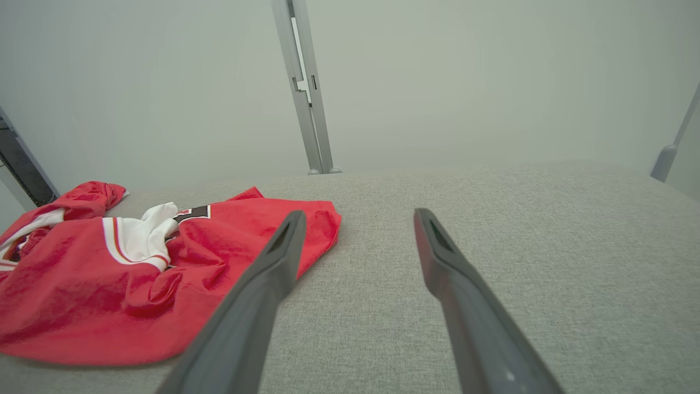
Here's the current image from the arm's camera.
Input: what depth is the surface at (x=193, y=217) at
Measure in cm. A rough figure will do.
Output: Approx. 28 centimeters
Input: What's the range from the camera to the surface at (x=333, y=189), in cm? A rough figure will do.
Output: Approx. 42 centimeters
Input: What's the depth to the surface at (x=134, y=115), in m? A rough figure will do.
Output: Approx. 0.79 meters
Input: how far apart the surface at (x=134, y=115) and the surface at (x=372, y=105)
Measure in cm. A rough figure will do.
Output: Approx. 71 centimeters
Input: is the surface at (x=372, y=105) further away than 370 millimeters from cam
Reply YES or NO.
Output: YES
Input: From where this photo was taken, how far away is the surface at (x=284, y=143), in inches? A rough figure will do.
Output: Approx. 31 inches
